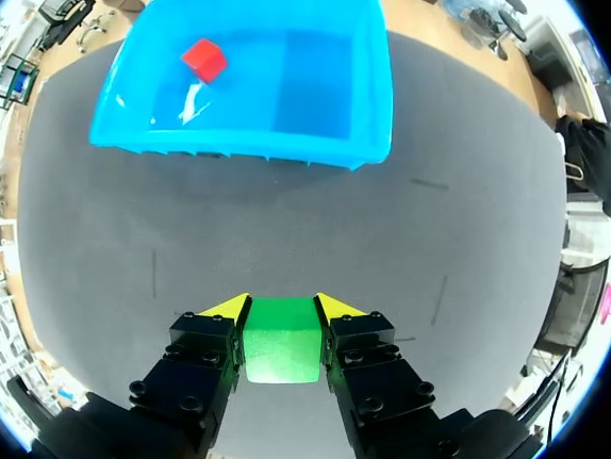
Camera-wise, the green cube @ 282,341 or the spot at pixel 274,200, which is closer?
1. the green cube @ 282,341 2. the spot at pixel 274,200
1.
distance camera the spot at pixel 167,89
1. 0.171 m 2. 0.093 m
1.
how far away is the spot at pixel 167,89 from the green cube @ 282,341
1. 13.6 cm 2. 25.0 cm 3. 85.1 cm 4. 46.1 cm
2.
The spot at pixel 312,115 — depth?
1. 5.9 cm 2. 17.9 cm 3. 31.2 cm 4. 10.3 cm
2.
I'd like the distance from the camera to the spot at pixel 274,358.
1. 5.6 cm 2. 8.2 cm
2.
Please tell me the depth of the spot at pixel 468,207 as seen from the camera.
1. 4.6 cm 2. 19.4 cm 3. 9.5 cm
2.
